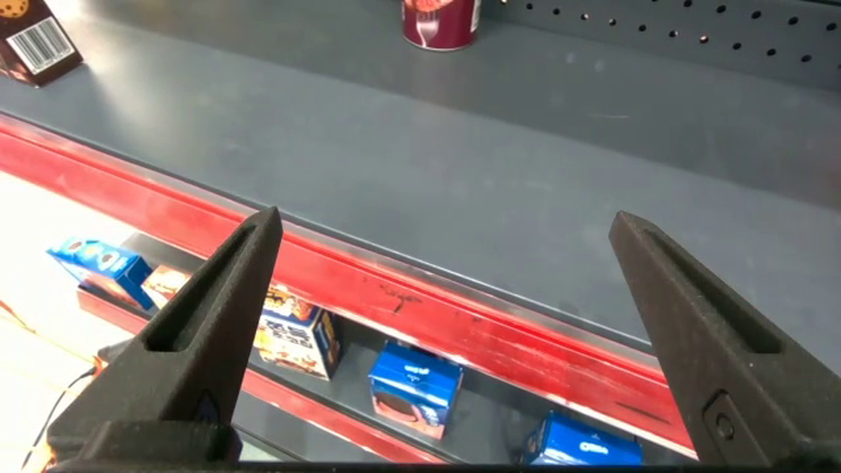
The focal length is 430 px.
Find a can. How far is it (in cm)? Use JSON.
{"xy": [439, 20], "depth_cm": 38.5}
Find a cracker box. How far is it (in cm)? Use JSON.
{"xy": [415, 380], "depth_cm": 47.4}
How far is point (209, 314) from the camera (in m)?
0.084
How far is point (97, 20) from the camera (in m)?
0.418
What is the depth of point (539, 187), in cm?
30.0
